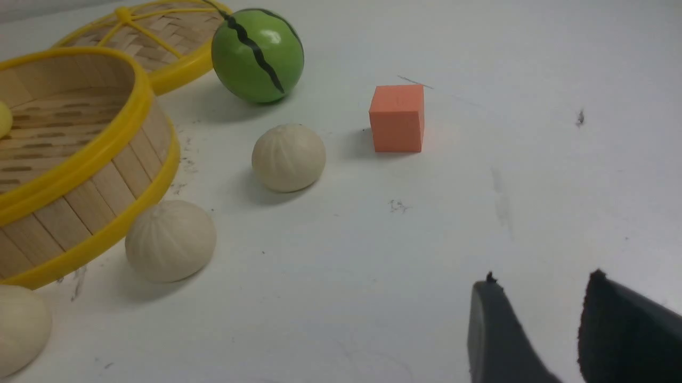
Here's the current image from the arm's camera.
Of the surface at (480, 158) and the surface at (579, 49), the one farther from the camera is the surface at (579, 49).
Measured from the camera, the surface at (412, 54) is 446 mm away.
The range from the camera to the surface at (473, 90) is 388 mm.
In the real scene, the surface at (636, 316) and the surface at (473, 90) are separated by 320 mm, point to point.
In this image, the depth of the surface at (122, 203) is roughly 327 mm.
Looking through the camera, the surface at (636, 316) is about 91 mm away.
